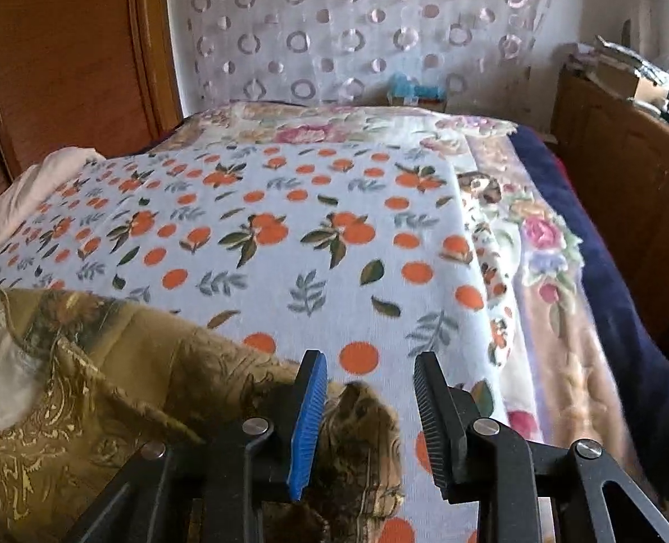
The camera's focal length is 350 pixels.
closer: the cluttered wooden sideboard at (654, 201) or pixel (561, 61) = The cluttered wooden sideboard at (654, 201)
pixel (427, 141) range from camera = 108.4 cm
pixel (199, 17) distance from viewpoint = 165.5 cm
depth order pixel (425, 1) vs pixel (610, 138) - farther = Pixel (425, 1)
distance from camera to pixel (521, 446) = 6.0 cm
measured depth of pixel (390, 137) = 112.1 cm
